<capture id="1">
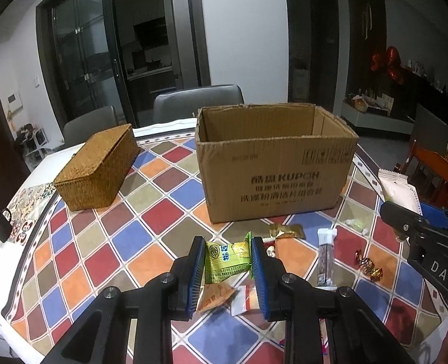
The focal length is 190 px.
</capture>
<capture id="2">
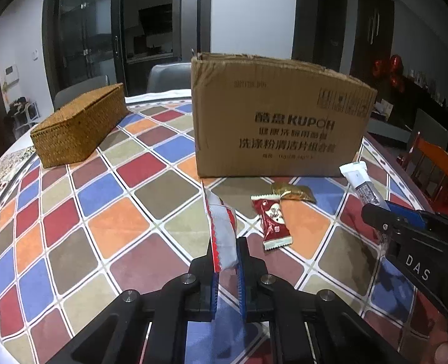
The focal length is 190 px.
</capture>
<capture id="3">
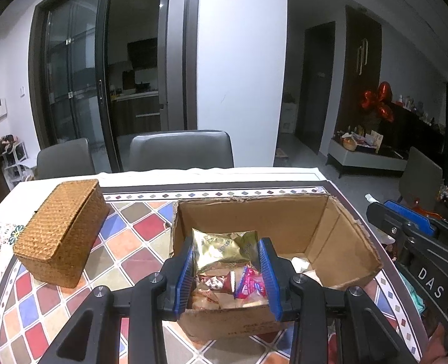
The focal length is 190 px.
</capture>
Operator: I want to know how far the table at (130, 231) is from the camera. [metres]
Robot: 0.385 m
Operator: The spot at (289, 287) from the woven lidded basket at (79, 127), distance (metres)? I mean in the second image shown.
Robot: 0.386 m
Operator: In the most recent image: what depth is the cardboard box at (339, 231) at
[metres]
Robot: 0.238 m
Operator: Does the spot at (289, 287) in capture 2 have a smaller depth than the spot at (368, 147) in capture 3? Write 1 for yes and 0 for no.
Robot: 1
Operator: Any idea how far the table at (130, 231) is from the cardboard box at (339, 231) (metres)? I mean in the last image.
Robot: 0.409 m
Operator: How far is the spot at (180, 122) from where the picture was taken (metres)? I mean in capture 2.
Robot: 0.401 m
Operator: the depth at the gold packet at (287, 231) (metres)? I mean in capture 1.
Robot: 0.282 m
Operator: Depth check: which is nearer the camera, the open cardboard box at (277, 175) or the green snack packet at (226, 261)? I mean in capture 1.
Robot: the green snack packet
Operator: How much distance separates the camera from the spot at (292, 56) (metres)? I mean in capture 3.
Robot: 2.746 m
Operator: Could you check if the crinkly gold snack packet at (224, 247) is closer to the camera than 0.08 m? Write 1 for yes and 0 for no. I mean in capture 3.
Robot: 0
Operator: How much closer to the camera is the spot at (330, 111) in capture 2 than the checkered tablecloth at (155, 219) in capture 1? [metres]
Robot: 0.150 m
